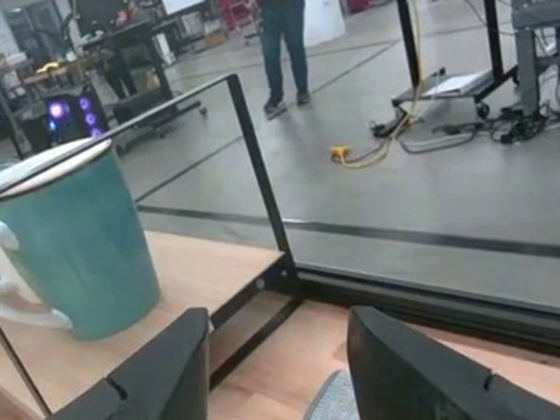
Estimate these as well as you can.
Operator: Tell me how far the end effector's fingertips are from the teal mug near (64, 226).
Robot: Something like 252 millimeters.
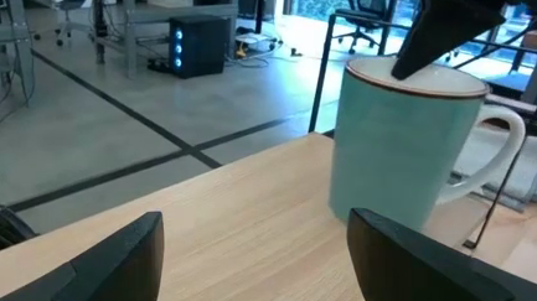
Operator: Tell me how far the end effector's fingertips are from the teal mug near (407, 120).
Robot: Something like 224 millimeters.
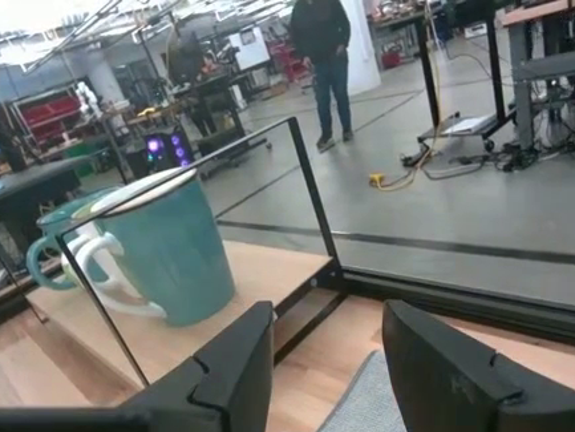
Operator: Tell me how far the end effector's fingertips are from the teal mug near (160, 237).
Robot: Something like 252 millimeters.
